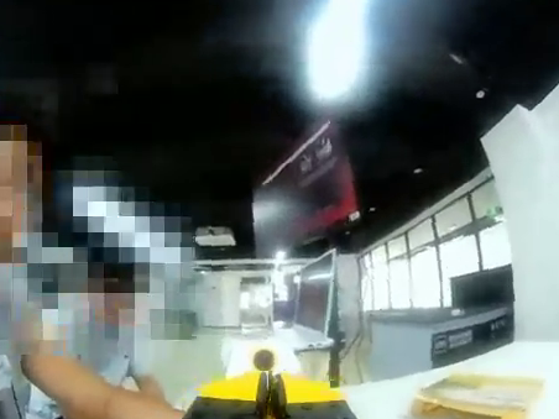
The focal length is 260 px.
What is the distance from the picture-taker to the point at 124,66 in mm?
1557

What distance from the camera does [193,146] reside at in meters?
2.532

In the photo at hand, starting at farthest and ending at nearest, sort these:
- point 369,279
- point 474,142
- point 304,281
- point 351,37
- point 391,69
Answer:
point 369,279 → point 474,142 → point 391,69 → point 351,37 → point 304,281

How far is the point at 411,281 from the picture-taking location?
13.628 ft

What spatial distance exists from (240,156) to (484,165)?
3.175 meters

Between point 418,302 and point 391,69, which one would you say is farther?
point 418,302

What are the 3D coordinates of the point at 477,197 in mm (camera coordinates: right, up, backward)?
(2717, 280, -2816)

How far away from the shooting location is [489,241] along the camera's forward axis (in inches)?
100.46

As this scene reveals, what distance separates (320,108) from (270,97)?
45.9 cm

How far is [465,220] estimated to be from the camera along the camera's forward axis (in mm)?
3045

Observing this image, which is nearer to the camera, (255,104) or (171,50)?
(171,50)

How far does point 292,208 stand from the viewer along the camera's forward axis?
0.831 m

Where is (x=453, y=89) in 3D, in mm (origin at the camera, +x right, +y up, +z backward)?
(1583, 1172, -1821)

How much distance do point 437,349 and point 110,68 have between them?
3.381 meters

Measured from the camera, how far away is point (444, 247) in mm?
3449

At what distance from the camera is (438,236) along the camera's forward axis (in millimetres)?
3623

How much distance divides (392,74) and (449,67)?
1.814ft

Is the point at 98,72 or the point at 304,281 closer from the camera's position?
the point at 304,281

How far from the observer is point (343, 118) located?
2290 millimetres

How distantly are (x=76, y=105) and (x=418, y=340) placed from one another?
3.626 metres

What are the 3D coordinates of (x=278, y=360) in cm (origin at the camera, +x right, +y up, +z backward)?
(0.0, -14.1, -21.6)

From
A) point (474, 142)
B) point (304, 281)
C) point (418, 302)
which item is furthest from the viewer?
point (418, 302)

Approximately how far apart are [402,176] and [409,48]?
5.975ft
